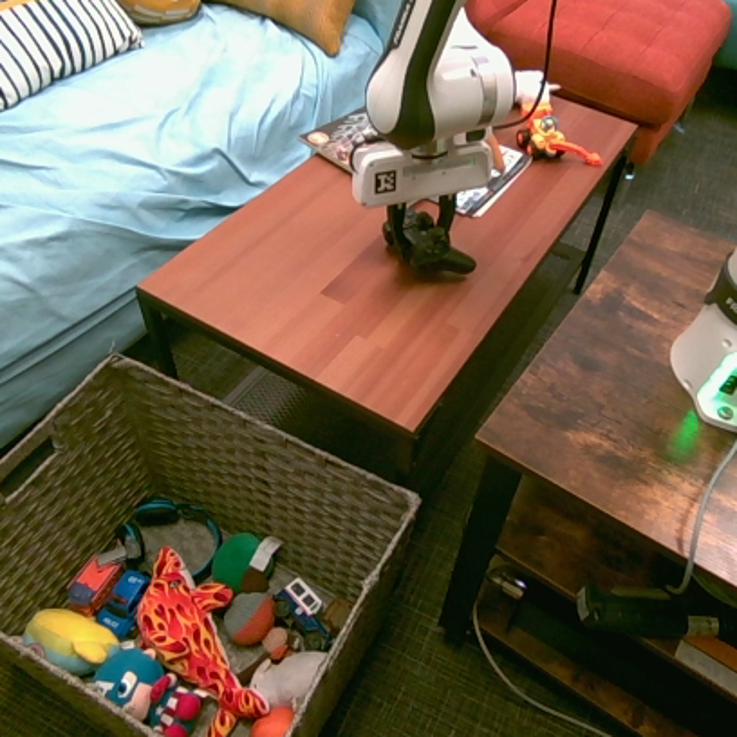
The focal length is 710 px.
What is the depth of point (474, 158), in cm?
98.0
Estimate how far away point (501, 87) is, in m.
0.800
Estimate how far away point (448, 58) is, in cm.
72.0
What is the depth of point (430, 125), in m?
0.757
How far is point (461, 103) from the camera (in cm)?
77.2
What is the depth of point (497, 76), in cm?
79.4
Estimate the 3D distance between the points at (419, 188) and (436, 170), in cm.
3.3
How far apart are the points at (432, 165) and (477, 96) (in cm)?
18.5
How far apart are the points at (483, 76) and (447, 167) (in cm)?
19.7
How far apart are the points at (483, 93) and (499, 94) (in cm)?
2.5
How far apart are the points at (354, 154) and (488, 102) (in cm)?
20.3
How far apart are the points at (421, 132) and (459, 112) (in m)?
0.050
